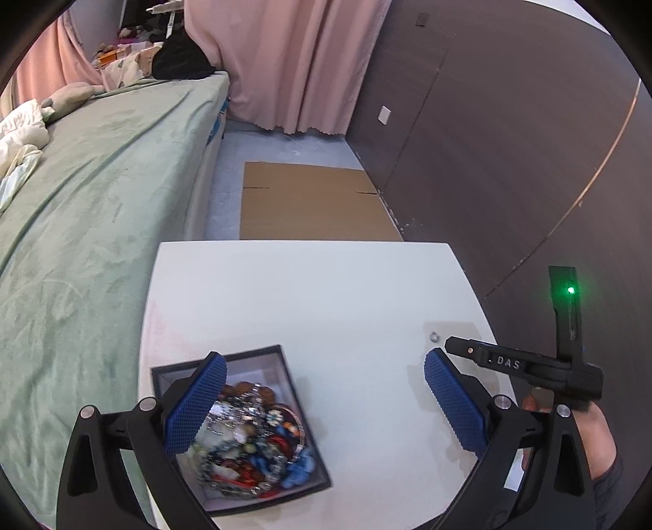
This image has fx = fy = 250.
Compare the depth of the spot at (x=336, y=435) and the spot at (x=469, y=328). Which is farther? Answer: the spot at (x=469, y=328)
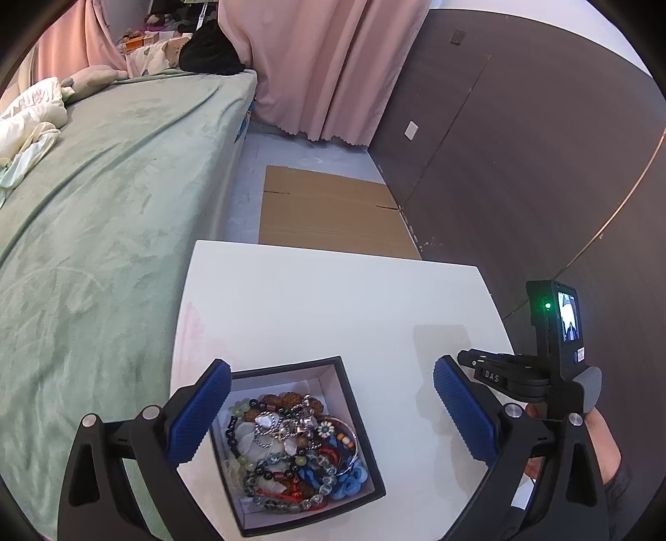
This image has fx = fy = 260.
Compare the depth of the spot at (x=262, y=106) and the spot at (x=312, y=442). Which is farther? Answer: the spot at (x=262, y=106)
